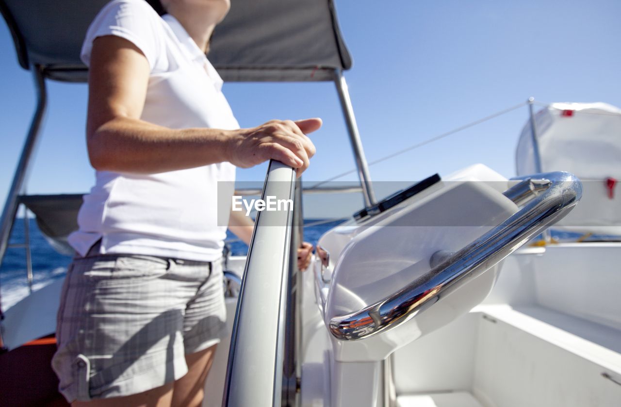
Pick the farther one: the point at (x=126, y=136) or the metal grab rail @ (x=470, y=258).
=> the point at (x=126, y=136)
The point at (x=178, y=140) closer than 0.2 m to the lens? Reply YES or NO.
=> NO
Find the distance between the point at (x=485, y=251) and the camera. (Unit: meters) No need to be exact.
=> approximately 0.44 m
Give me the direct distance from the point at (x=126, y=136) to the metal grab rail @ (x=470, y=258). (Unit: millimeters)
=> approximately 496 mm
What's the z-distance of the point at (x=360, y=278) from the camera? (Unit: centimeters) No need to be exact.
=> approximately 53 cm
